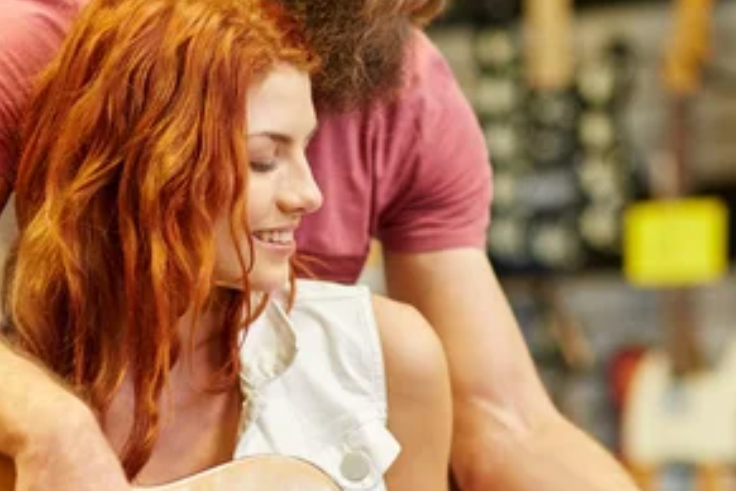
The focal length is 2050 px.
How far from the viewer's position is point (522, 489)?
2.17 m

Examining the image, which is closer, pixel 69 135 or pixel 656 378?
pixel 69 135

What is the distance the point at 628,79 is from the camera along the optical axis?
537 cm

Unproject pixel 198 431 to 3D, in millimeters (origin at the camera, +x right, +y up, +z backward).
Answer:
(-157, -172, -1891)

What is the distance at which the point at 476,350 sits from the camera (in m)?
2.22

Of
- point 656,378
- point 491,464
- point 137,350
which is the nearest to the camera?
point 137,350

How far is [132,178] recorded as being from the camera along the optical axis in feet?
5.93

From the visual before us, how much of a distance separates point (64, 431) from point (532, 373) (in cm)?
76

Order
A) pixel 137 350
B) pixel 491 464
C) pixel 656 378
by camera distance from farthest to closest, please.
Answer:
pixel 656 378 → pixel 491 464 → pixel 137 350

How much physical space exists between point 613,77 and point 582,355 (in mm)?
728

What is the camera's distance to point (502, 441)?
2189 millimetres

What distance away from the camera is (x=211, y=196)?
1.79 meters

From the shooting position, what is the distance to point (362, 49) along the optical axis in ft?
6.78

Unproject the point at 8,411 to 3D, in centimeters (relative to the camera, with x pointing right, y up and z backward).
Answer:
(-29, -13, -163)

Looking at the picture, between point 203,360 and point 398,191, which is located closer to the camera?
point 203,360

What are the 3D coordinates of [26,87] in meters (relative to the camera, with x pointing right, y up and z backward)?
(-0.33, 0.15, -1.96)

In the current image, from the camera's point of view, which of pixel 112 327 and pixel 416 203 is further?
pixel 416 203

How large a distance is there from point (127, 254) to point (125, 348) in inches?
3.3

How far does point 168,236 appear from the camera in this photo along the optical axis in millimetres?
1790

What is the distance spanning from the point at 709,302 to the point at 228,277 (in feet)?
12.3

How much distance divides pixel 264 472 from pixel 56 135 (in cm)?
37

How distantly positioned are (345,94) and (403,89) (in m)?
0.08

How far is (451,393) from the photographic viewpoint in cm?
214
